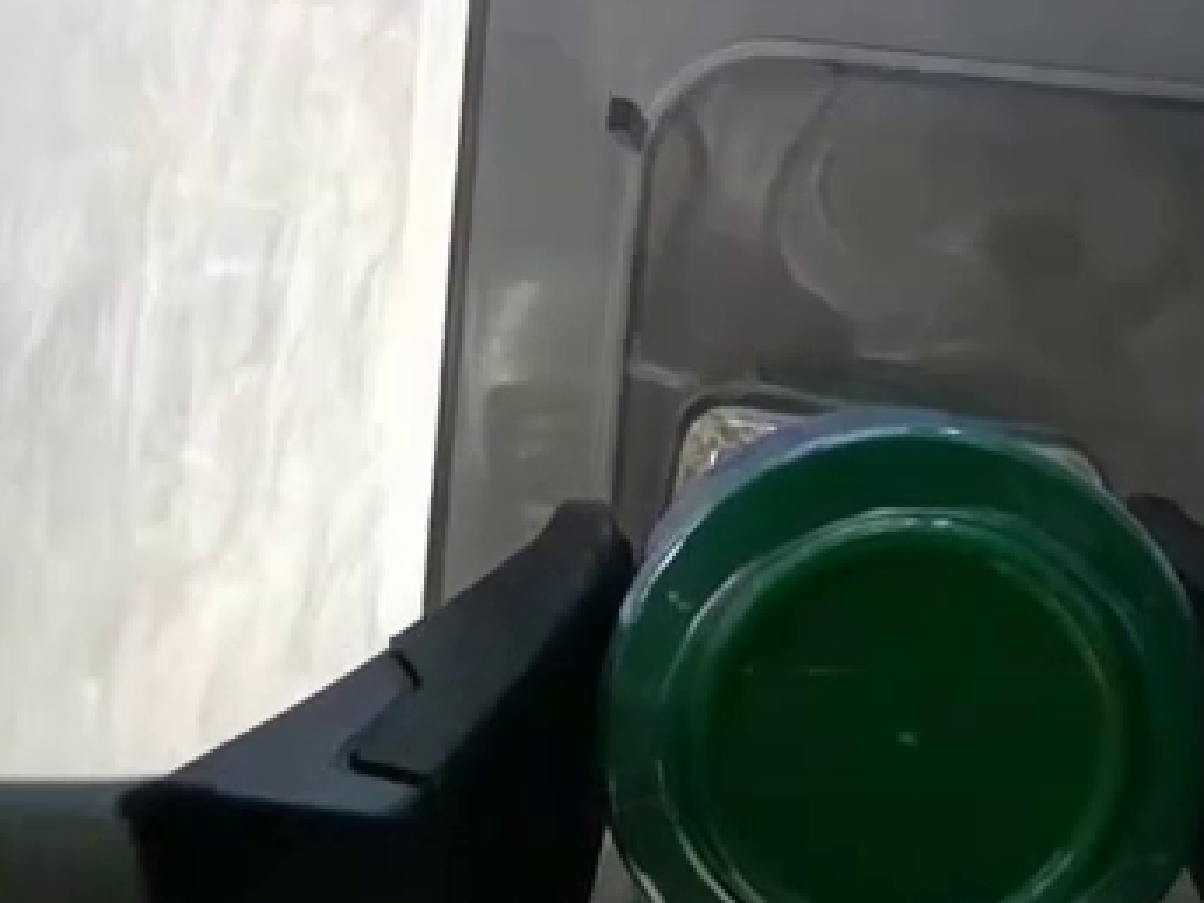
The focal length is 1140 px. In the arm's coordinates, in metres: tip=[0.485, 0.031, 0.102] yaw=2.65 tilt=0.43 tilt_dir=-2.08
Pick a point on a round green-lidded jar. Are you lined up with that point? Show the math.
Round green-lidded jar: at (901, 740)
Going straight down, the gripper lands at: (867, 561)
Error right in the picture ≈ -0.001 m
Error up in the picture ≈ -0.009 m
Picture right, in the arm's axes = (cos(yaw), sin(yaw)) = (cos(2.65), sin(2.65)) = (-0.882, 0.472)
Picture up, in the arm's axes = (-sin(yaw), cos(yaw)) = (-0.472, -0.882)
Move = error right × picture right + error up × picture up = -0.001 × (-0.882, 0.472) + (-0.009) × (-0.472, -0.882) = (0.005, 0.007) m
New position = tip + move = (0.485, 0.031) + (0.005, 0.007) = (0.490, 0.038) m
Distance to move = √(0.005² + 0.007²) = 0.009 m
Lined up (within 0.02 m)? 0.009 < 0.02, so yes
